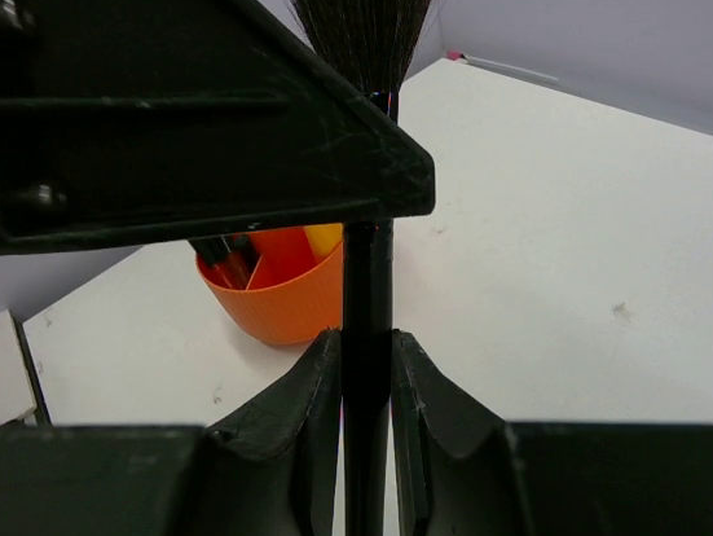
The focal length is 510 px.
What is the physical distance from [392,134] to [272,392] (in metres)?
0.058

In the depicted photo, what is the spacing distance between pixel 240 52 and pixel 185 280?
521 mm

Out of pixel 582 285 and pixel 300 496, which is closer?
pixel 300 496

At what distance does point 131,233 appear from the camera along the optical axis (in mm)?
97

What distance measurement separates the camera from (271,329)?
43.7cm

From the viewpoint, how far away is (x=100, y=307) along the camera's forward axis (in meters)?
0.589

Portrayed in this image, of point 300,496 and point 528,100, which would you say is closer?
point 300,496

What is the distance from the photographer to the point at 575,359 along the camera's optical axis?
0.395 metres

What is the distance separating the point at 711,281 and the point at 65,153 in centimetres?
47.2

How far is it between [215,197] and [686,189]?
0.526m

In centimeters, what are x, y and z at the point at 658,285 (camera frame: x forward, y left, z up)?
(42.2, -25.4, -1.5)

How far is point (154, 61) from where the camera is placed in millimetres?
92

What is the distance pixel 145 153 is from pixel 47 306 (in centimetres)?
67.1

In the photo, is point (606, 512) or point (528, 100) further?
point (528, 100)

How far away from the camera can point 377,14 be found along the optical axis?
130mm

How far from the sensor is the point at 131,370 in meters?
0.506

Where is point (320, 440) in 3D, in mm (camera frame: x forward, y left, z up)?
(81, 6, -27)

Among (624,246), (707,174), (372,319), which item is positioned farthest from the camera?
(707,174)

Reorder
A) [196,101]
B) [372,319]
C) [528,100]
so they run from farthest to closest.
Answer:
[528,100] → [372,319] → [196,101]

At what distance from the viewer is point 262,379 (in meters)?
0.459

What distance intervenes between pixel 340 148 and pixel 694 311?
40.4cm

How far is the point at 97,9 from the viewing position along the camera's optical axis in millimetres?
88

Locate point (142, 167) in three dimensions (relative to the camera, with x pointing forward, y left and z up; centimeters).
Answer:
(9.5, 4.0, 1.9)
